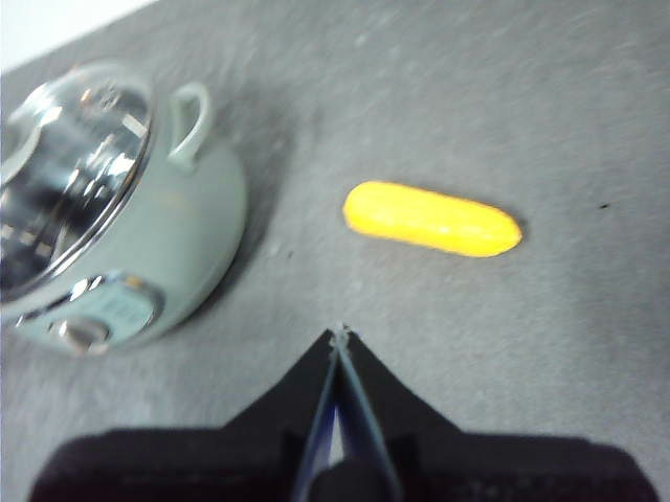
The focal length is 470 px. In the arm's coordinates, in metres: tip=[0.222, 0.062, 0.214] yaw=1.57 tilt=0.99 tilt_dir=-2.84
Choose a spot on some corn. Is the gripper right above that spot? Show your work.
Corn: pixel (431, 220)
Where the gripper would land: (477, 451)
Error right in the picture ≈ -0.003 m
Error up in the picture ≈ 0.147 m
Picture right, in the arm's axes = (cos(yaw), sin(yaw)) = (cos(1.57), sin(1.57)) = (0.001, 1.000)
Picture up, in the arm's axes = (-sin(yaw), cos(yaw)) = (-1.000, 0.001)
Move = error right * picture right + error up * picture up = -0.003 * (0.001, 1.000) + 0.147 * (-1.000, 0.001) = (-0.147, -0.003) m
Target = tip + move = (0.222, 0.062) + (-0.147, -0.003) = (0.075, 0.059) m
Distance to move = sqrt((-0.147)^2 + (-0.003)^2) = 0.147 m
Lined up (within 0.02 m)? 0.147 >= 0.02, so no
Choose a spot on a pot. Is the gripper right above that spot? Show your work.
Pot: pixel (166, 251)
Where the gripper would land: (477, 451)
Error right in the picture ≈ -0.198 m
Error up in the picture ≈ 0.141 m
Picture right, in the arm's axes = (cos(yaw), sin(yaw)) = (cos(1.57), sin(1.57)) = (0.001, 1.000)
Picture up, in the arm's axes = (-sin(yaw), cos(yaw)) = (-1.000, 0.001)
Move = error right * picture right + error up * picture up = -0.198 * (0.001, 1.000) + 0.141 * (-1.000, 0.001) = (-0.141, -0.198) m
Target = tip + move = (0.222, 0.062) + (-0.141, -0.198) = (0.081, -0.136) m
Distance to move = sqrt((-0.141)^2 + (-0.198)^2) = 0.243 m
Lined up (within 0.02 m)? 0.243 >= 0.02, so no
